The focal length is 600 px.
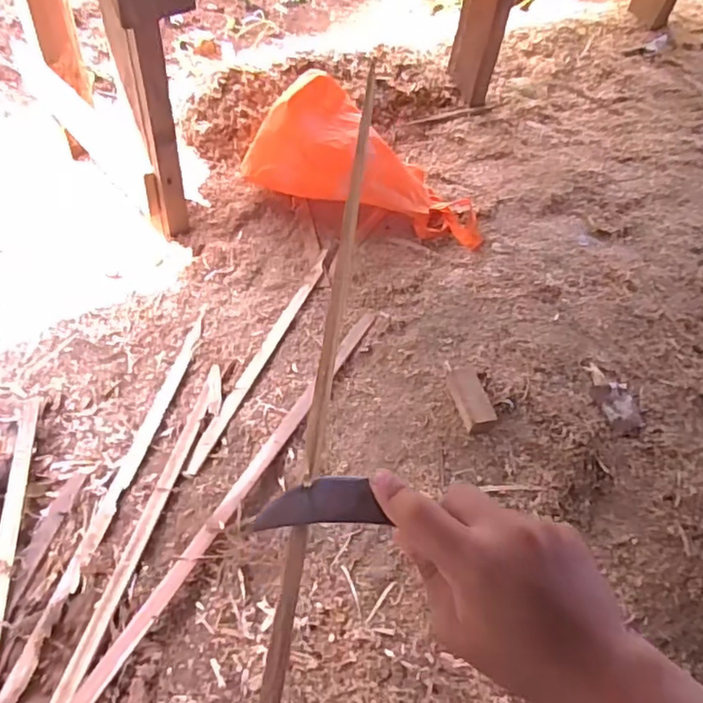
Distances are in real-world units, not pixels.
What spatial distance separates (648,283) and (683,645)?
2.278 feet

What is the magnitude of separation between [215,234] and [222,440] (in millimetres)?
454

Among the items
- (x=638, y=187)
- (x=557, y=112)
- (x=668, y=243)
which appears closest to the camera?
(x=668, y=243)

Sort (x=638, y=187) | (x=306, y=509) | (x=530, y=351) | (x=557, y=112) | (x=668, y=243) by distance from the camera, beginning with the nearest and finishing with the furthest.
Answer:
(x=306, y=509)
(x=530, y=351)
(x=668, y=243)
(x=638, y=187)
(x=557, y=112)

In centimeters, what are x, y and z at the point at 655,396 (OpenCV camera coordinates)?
(51.1, 7.5, 100.3)

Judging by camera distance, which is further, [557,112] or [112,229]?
[557,112]

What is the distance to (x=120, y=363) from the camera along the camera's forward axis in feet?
3.16

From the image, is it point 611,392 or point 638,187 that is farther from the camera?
point 638,187

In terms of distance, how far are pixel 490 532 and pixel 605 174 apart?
4.526 ft

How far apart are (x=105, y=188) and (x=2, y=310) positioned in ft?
2.01

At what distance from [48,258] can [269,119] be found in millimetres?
555

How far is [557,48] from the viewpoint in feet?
5.82

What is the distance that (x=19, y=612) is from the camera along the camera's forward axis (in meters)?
0.69

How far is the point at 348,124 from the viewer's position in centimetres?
120.6

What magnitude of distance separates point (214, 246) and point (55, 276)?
0.33 meters

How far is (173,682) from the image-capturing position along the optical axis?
25.99 inches

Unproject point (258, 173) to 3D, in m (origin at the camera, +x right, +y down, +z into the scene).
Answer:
(-0.182, -0.346, 1.161)

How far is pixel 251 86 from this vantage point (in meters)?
1.26

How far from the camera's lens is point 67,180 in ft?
5.62

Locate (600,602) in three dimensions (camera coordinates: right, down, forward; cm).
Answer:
(12.3, 12.4, 29.5)

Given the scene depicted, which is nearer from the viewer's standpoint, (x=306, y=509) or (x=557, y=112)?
(x=306, y=509)

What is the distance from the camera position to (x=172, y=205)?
43.28 inches

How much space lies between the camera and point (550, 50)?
1.76 metres
